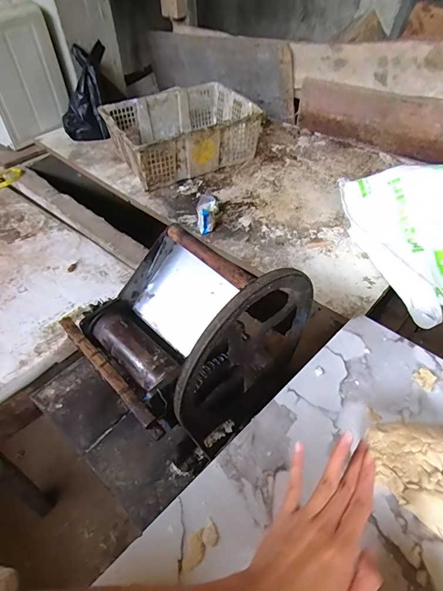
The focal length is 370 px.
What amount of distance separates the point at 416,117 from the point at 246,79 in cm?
71.9

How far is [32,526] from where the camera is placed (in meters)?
1.114

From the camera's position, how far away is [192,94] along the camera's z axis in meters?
1.392

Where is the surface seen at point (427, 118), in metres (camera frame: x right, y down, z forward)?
(0.684, -0.588, 1.228)

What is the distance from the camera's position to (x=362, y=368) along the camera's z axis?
49.5cm

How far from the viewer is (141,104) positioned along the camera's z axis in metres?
1.332

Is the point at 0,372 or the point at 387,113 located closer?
the point at 0,372

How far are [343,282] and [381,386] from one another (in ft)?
1.530

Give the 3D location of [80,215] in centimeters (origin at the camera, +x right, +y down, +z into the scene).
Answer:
(-45.2, -25.8, 118.9)

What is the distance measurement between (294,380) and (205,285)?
21.4 centimetres

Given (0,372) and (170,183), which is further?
(170,183)

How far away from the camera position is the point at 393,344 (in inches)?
20.43

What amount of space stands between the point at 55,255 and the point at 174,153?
47.6 centimetres

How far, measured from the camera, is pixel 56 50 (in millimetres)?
1439

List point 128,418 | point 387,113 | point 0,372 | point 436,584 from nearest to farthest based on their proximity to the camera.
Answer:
point 436,584, point 128,418, point 0,372, point 387,113

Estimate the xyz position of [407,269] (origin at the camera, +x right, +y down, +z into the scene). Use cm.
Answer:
(41.8, -5.7, 83.2)

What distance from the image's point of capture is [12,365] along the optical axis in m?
0.812

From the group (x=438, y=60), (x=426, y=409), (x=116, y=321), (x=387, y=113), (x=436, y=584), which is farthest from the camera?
(x=387, y=113)

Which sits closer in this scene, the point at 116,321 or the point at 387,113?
the point at 116,321

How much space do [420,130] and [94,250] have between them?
1144 mm

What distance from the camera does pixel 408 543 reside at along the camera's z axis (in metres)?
0.355

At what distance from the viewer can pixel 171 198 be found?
118.1 centimetres

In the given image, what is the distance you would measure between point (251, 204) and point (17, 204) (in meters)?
0.783
